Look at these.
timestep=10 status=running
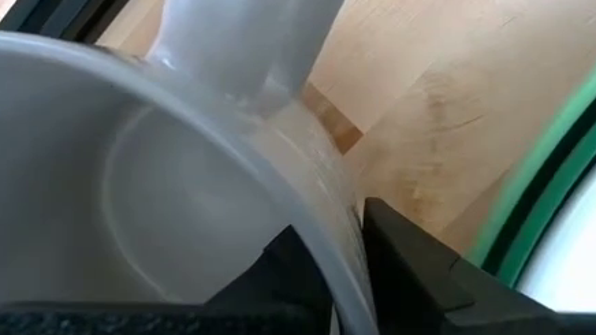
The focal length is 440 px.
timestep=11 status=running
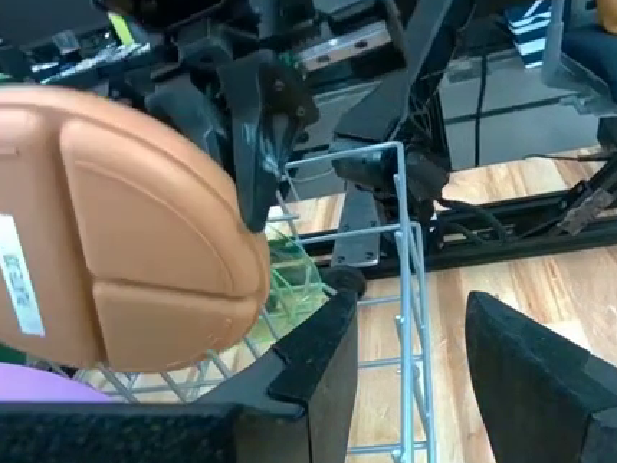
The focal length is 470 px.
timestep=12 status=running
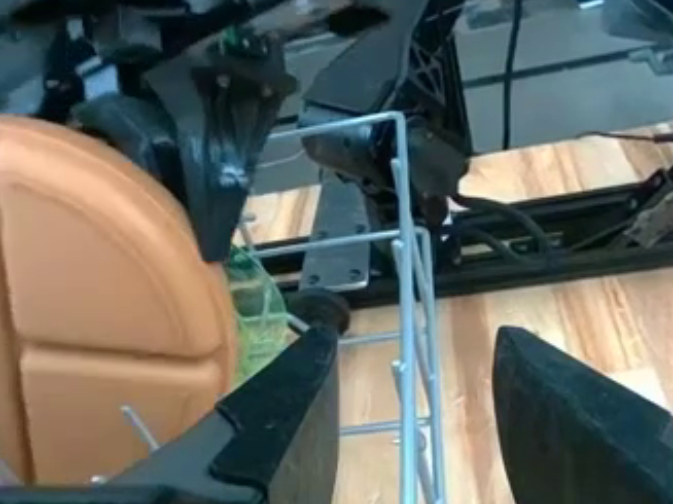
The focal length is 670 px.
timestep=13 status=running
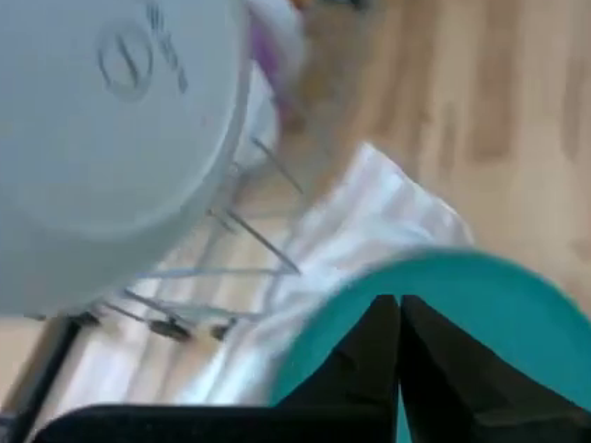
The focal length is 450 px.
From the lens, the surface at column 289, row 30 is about 48.7 centimetres away.
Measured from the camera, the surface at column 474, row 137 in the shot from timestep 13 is 43.8 centimetres away.
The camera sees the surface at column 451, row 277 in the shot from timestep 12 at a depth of 46.6 centimetres.
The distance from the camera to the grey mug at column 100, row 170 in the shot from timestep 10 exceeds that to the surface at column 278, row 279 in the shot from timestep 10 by 6.0 centimetres.
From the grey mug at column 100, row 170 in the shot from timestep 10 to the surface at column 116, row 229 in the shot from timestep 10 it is 2.0 centimetres.
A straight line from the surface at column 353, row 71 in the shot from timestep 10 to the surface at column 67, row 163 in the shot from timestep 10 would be 9.4 centimetres long.
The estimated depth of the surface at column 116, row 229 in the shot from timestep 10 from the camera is 13.6 centimetres.
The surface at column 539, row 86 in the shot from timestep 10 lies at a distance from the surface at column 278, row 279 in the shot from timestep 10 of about 12.3 centimetres.
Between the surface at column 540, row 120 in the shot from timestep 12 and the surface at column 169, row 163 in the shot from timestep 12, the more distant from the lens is the surface at column 540, row 120 in the shot from timestep 12.
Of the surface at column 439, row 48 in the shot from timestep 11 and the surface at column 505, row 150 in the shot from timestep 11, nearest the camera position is the surface at column 439, row 48 in the shot from timestep 11.
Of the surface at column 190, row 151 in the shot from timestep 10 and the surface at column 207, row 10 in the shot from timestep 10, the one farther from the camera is the surface at column 190, row 151 in the shot from timestep 10.
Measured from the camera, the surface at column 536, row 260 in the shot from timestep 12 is 45.3 centimetres away.
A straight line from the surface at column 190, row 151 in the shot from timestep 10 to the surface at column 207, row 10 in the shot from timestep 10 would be 5.9 centimetres long.
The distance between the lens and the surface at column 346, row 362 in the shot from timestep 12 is 44.5 centimetres.
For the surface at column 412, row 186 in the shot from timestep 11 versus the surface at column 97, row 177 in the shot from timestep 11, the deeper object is the surface at column 412, row 186 in the shot from timestep 11.
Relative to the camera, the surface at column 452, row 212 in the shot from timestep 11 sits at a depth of 48.6 centimetres.
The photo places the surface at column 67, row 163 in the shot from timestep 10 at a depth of 11.9 centimetres.
